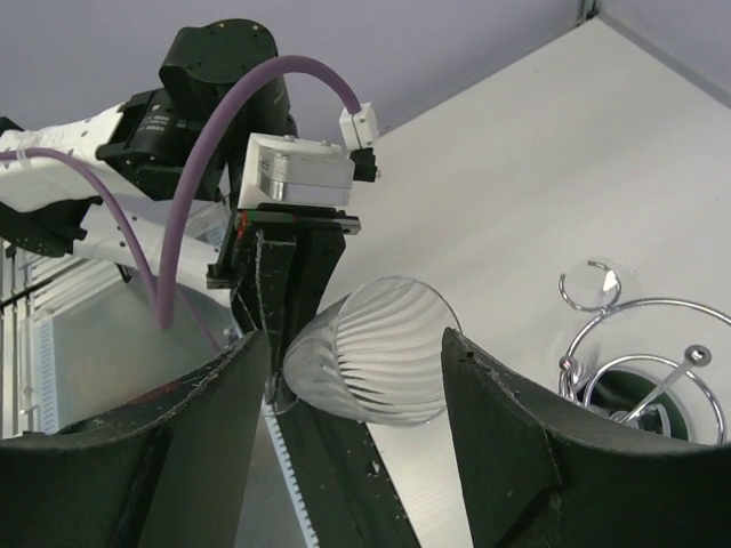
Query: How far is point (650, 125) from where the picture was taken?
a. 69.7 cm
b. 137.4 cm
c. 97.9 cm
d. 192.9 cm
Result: a. 69.7 cm
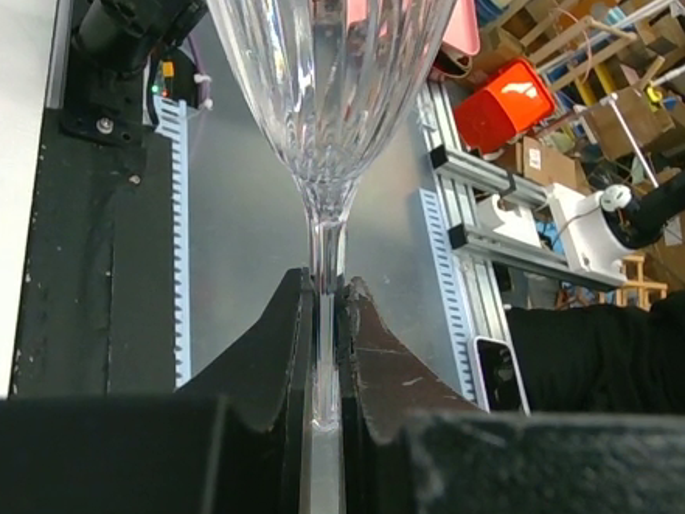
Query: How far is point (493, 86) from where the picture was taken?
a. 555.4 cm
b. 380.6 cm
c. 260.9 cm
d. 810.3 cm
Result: c. 260.9 cm
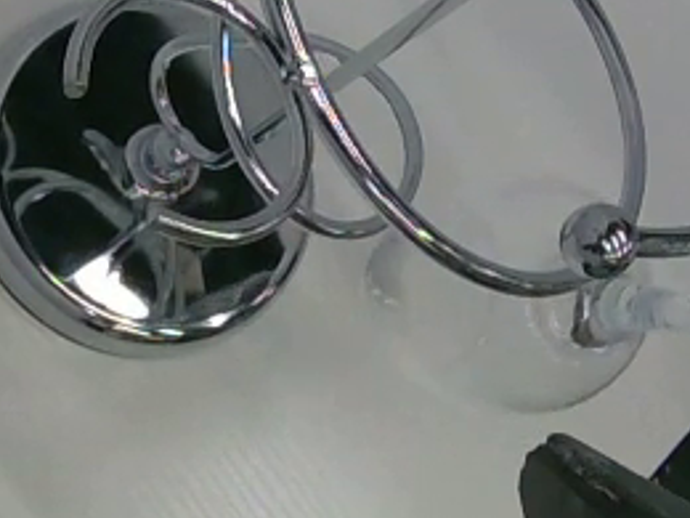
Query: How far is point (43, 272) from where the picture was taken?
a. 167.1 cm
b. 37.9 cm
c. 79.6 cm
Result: b. 37.9 cm
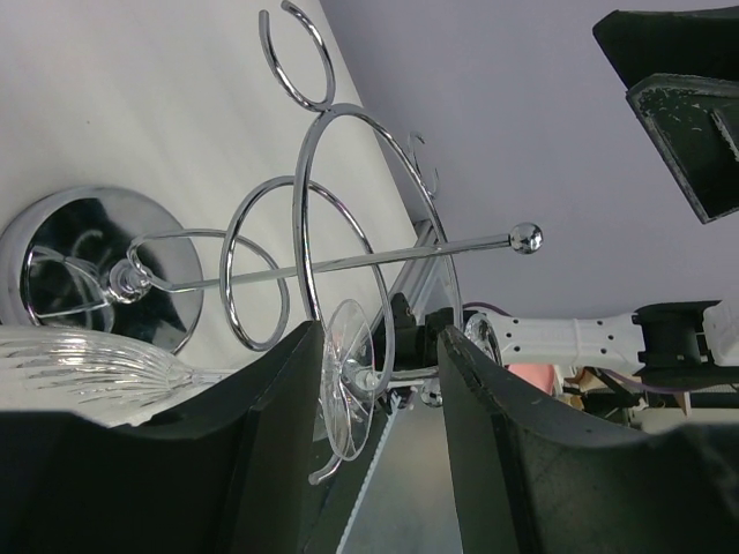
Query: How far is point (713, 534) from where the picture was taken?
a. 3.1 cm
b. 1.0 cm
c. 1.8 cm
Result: a. 3.1 cm
